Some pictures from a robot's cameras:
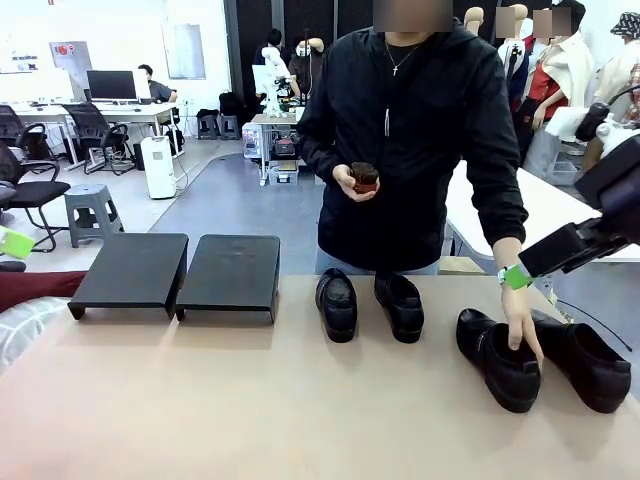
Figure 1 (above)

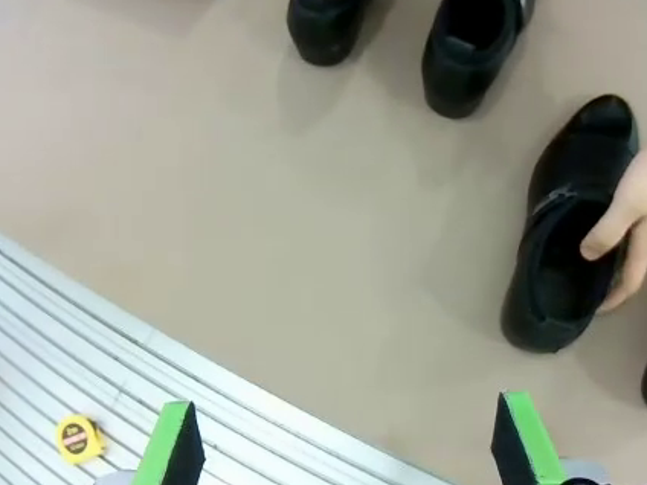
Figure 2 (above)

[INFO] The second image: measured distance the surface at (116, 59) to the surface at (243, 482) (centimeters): 51.4
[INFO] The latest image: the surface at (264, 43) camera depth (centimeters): 57.9
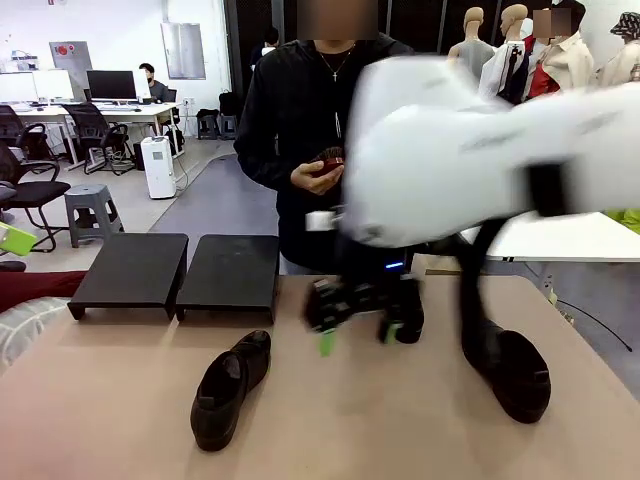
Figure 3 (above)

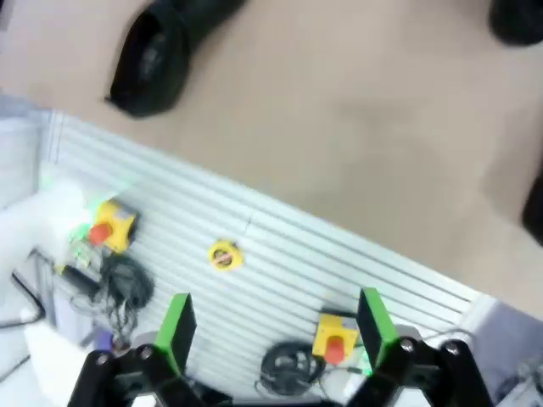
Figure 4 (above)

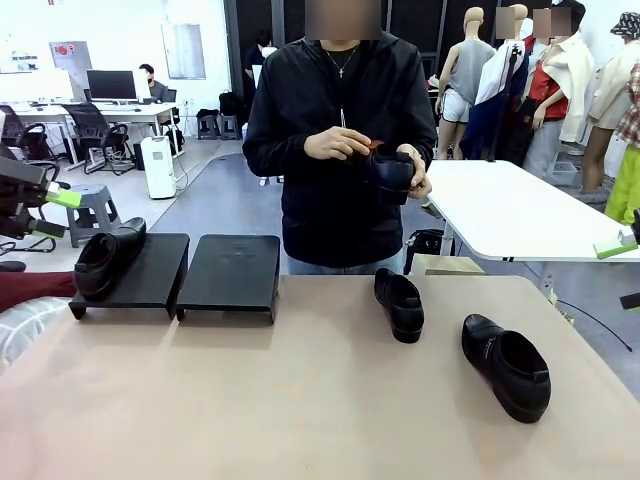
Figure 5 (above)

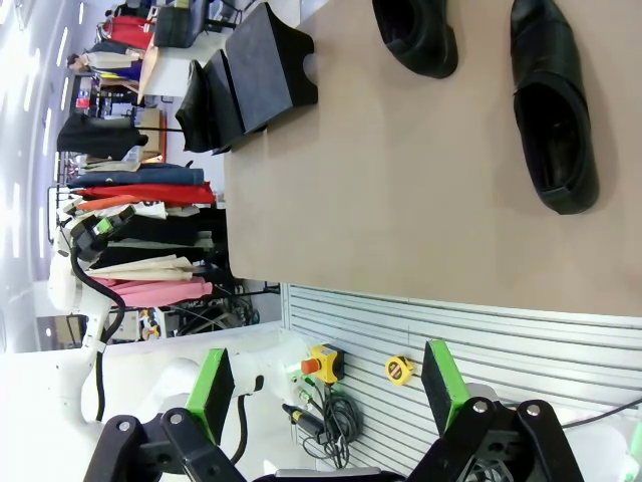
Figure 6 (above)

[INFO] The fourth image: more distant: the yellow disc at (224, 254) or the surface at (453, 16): yellow disc at (224, 254)
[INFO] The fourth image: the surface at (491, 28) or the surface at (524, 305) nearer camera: surface at (491, 28)
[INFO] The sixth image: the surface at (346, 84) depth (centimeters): 62.2
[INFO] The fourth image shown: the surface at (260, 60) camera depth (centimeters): 33.0
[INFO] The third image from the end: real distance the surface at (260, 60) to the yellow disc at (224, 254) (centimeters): 35.4
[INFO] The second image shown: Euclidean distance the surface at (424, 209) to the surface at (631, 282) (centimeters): 20.1
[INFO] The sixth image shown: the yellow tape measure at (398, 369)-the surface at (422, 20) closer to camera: surface at (422, 20)
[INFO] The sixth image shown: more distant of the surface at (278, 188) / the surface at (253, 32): surface at (278, 188)
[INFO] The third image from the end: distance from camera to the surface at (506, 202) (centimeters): 32.3
